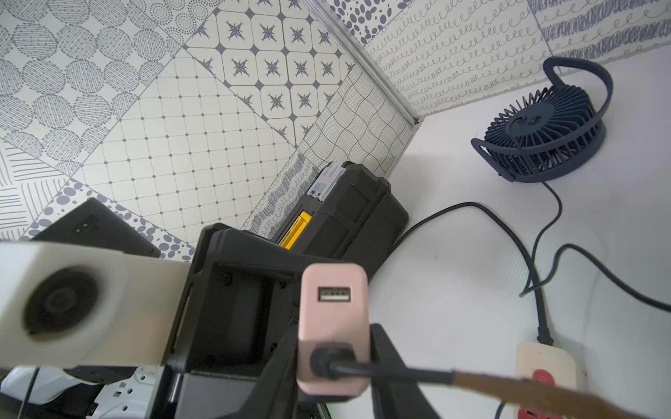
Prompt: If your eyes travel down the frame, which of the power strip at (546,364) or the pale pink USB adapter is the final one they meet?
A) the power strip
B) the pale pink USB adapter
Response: A

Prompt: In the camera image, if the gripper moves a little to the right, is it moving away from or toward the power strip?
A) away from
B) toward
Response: B

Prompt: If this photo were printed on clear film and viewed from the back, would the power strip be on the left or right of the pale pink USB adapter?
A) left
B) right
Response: A

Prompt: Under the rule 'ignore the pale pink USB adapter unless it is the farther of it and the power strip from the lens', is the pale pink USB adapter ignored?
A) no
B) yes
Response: B

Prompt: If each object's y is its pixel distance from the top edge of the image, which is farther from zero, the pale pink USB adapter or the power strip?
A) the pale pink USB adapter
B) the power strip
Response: B

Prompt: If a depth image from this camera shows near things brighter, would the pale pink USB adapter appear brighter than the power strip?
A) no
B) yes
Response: B

